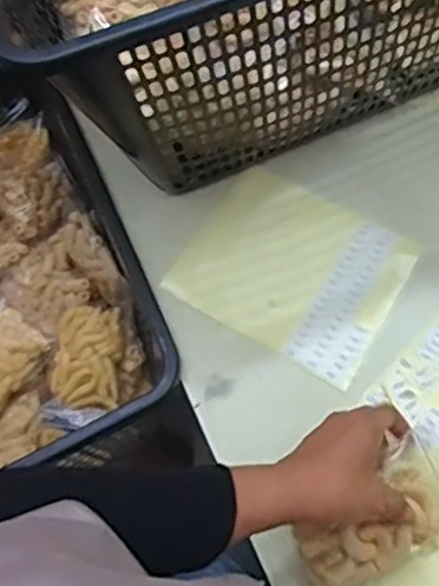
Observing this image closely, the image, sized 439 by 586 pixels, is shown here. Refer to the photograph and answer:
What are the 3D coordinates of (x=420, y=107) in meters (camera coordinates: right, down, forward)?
(0.221, -0.203, 0.764)

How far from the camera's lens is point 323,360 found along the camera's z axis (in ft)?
2.24

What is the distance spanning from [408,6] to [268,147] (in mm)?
220

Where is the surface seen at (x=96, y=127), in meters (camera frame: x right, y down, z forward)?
(-0.124, -0.168, 0.734)

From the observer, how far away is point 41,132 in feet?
3.25

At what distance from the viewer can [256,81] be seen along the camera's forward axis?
0.59 metres

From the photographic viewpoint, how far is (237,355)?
2.299ft

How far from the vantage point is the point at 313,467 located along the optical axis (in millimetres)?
535

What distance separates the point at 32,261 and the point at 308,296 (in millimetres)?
380

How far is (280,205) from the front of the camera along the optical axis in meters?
0.75

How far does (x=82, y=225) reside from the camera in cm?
85.7

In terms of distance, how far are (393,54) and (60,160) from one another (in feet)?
1.67

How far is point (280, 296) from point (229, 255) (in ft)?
0.23

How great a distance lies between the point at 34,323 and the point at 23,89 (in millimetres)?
323

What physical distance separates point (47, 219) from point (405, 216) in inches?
17.46

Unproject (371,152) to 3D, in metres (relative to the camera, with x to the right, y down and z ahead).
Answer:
(0.162, -0.150, 0.756)

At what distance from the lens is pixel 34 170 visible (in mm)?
938

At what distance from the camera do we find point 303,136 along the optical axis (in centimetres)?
74.0
